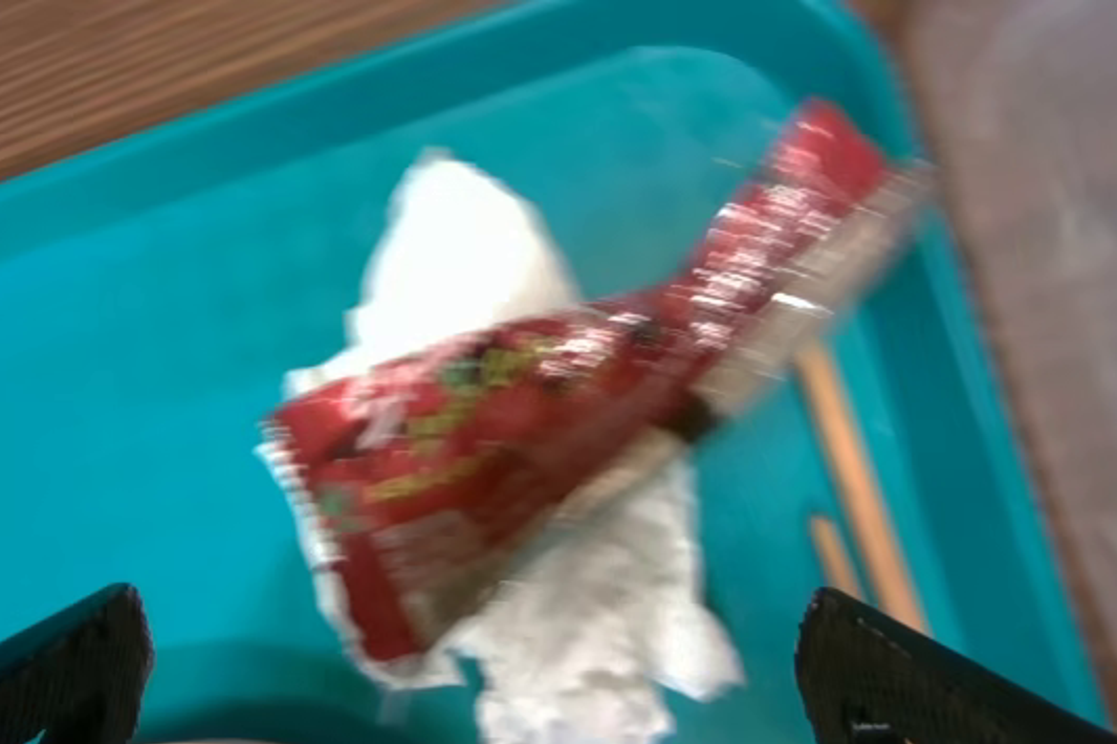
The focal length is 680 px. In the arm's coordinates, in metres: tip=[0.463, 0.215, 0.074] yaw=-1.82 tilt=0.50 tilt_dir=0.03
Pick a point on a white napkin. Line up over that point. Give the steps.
White napkin: pixel (598, 627)
Going straight down, the gripper lands at: (487, 587)
Gap right in the picture ~ 0.019 m
Gap up in the picture ~ -0.017 m
Picture right, in the arm's axes = (cos(yaw), sin(yaw)) = (cos(-1.82), sin(-1.82)) = (-0.247, -0.969)
Picture up, in the arm's axes = (-sin(yaw), cos(yaw)) = (0.969, -0.247)
Move = gap right * picture right + gap up * picture up = 0.019 * (-0.247, -0.969) + (-0.017) * (0.969, -0.247) = (-0.021, -0.014) m
Target = tip + move = (0.463, 0.215) + (-0.021, -0.014) = (0.442, 0.201) m
Length of the move = sqrt((-0.021)**2 + (-0.014)**2) = 0.025 m
Already lined up (within 0.02 m)? 0.025 >= 0.02, so no
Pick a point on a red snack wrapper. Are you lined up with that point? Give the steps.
Red snack wrapper: pixel (436, 451)
Going straight down, the gripper lands at: (487, 587)
Gap right in the picture ~ -0.013 m
Gap up in the picture ~ 0.022 m
Picture right, in the arm's axes = (cos(yaw), sin(yaw)) = (cos(-1.82), sin(-1.82)) = (-0.247, -0.969)
Picture up, in the arm's axes = (-sin(yaw), cos(yaw)) = (0.969, -0.247)
Move = gap right * picture right + gap up * picture up = -0.013 * (-0.247, -0.969) + 0.022 * (0.969, -0.247) = (0.025, 0.007) m
Target = tip + move = (0.463, 0.215) + (0.025, 0.007) = (0.488, 0.222) m
Length of the move = sqrt(0.025**2 + 0.007**2) = 0.026 m
Lined up (within 0.02 m)? 0.026 >= 0.02, so no
